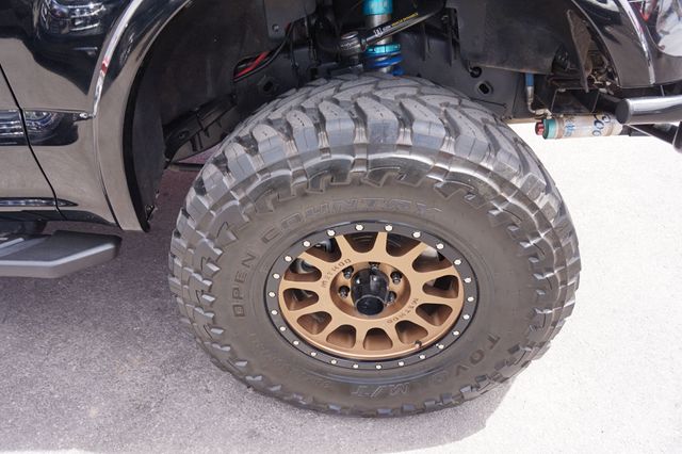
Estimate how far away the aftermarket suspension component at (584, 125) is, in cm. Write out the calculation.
Edges: (534, 130), (622, 125)
Physical size ≈ 25.4 cm
Apparent size = √((622 - 534)² + (130 - 125)²) = 88 px
Focal length ≈ 450 px
Distance = focal length · physical size / apparent size = 450 · 25.4 / 88 = 129.9 cm
